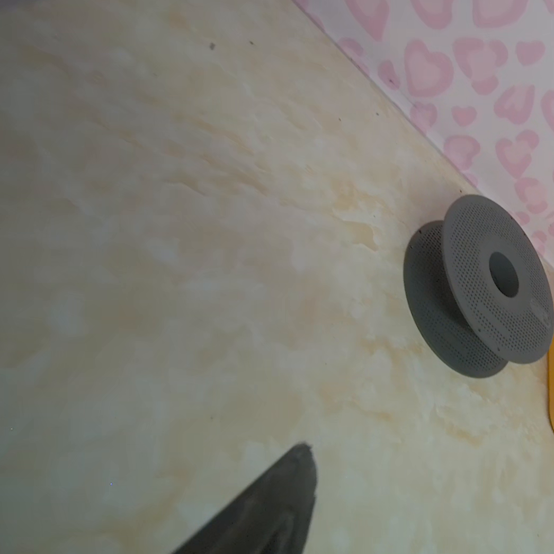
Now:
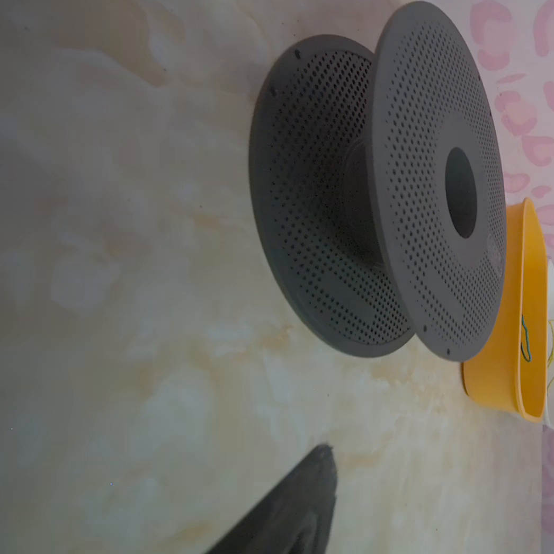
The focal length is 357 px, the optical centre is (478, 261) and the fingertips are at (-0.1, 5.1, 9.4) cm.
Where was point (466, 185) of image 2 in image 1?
[509, 272]
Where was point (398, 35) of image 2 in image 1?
[453, 210]
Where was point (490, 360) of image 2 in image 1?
out of view
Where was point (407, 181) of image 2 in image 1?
[462, 264]
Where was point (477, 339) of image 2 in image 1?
[525, 355]
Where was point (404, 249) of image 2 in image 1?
[463, 291]
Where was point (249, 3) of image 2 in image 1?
[401, 218]
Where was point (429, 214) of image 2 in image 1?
[478, 279]
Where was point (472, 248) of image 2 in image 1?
[515, 303]
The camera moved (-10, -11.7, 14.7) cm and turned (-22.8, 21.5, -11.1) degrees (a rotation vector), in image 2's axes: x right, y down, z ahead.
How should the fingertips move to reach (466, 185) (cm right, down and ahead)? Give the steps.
In image 1: (509, 272)
Lens distortion: small
Corrected for the turn = (509, 272) rotated by (22.8, -21.5, 11.1) degrees = (380, 113)
Shift in x = 380 - 466 = -86 px
Pixels from centre = 380 - 478 = -98 px
Depth = (focal length · move right - pixels from centre · move ahead) / shift = (357 · (-10) - (-98) · 14.7) / (-86) = (-3570 - (-1440.6)) / (-86) = -2129.4 / (-86) = 24.8 cm
Right of the camera ≈ -0.8 cm
Down from the camera ≈ -5.0 cm
Offset = (right, down, depth) - fingertips = (-0.8, -5.0, 24.8) - (-0.1, 5.1, 9.4) = (-0.7, -10.1, 15.4) cm
Between the fingers? no
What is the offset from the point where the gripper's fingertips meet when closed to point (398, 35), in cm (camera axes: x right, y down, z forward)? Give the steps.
In image 1: (453, 210)
Lens distortion: small
Corrected for the turn = (453, 210) rotated by (22.8, -21.5, 11.1) degrees = (320, 10)
Shift in x = 320 - 398 = -78 px
Pixels from centre = 320 - 478 = -158 px
Depth = (focal length · move right - pixels from centre · move ahead) / shift = (357 · (-10) - (-158) · 14.7) / (-78) = (-3570 - (-2322.6)) / (-78) = -1247.4 / (-78) = 16.0 cm
Right of the camera ≈ -3.6 cm
Down from the camera ≈ -9.5 cm
Offset = (right, down, depth) - fingertips = (-3.6, -9.5, 16.0) - (-0.1, 5.1, 9.4) = (-3.5, -14.6, 6.6) cm
Between the fingers? no
